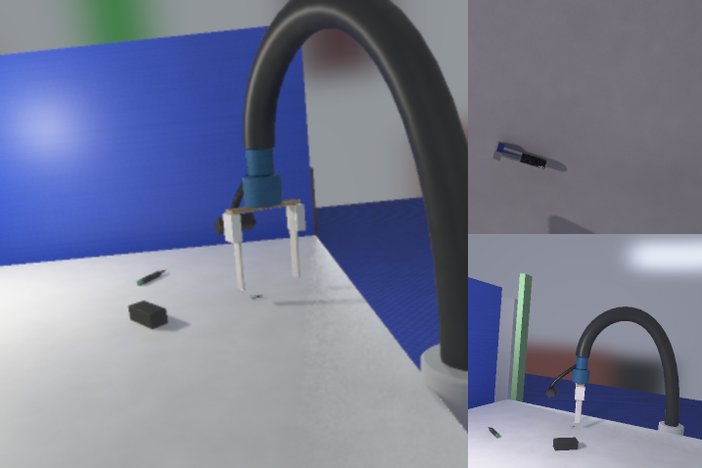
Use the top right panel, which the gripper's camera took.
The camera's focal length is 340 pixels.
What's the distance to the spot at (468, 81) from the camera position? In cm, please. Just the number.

10.9

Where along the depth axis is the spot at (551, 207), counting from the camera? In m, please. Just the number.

0.141

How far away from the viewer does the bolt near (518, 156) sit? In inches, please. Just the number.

4.7

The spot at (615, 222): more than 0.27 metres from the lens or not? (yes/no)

No

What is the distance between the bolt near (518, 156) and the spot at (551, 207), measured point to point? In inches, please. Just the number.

1.3

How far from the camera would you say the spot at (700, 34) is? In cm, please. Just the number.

10.8

